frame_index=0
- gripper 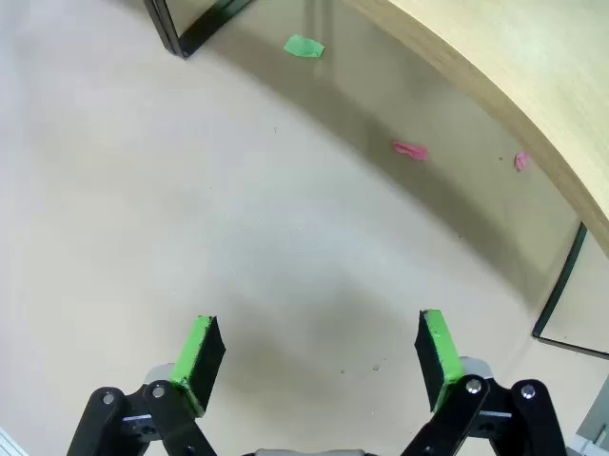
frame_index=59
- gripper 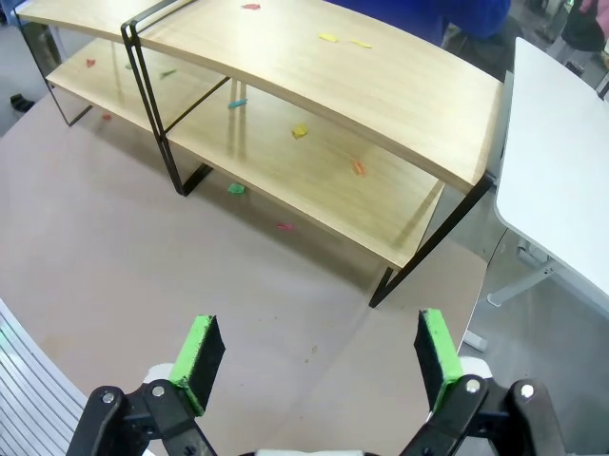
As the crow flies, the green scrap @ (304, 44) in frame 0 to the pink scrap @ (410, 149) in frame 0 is 11.9 cm.
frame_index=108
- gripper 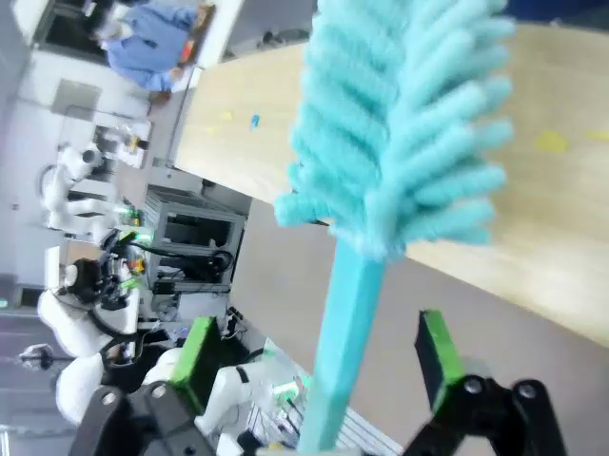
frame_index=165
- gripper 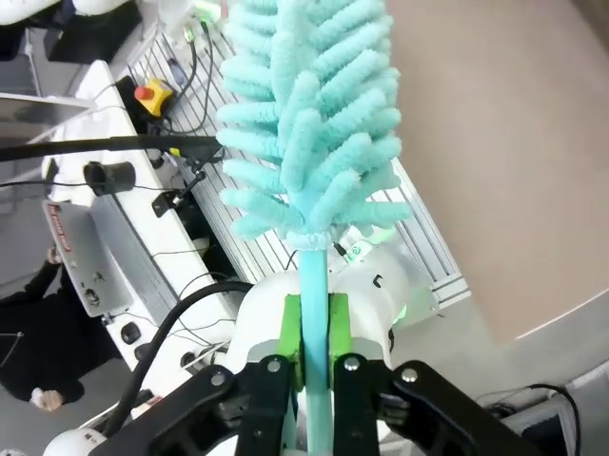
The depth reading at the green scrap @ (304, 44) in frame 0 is 24.6 cm.
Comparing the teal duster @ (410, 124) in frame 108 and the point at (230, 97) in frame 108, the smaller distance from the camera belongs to the teal duster @ (410, 124) in frame 108.
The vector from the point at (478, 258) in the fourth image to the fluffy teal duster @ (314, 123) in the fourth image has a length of 47.4 cm.
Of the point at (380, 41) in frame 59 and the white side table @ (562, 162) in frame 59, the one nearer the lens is the point at (380, 41) in frame 59.
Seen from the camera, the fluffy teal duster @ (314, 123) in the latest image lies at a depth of 9.7 cm.
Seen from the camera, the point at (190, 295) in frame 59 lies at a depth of 53.0 cm.
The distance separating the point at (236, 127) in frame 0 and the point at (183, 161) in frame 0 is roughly 4.5 cm.
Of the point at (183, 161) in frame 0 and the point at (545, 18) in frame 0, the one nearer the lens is the point at (545, 18) in frame 0.
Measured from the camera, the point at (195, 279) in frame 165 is 79.2 cm away.
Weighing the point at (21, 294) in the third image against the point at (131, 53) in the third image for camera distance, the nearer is the point at (131, 53) in the third image.
